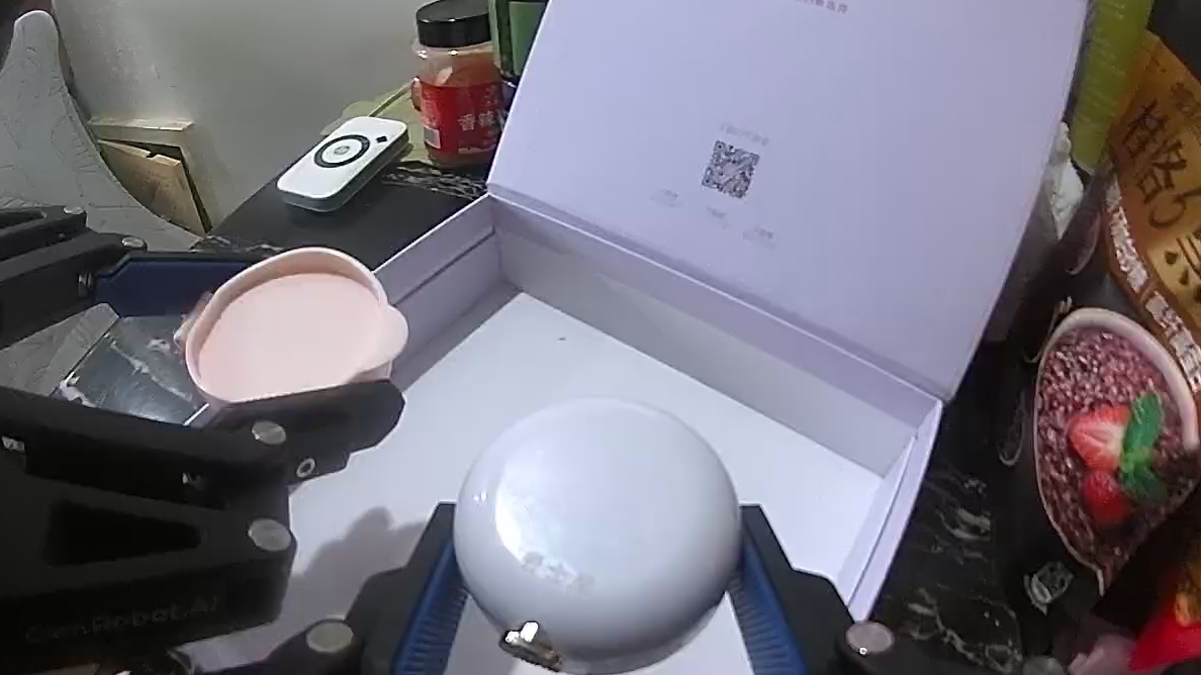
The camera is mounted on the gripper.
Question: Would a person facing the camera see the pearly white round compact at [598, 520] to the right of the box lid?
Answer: Yes.

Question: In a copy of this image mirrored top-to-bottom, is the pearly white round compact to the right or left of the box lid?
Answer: Left.

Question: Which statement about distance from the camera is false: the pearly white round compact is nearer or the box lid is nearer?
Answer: The box lid is nearer.

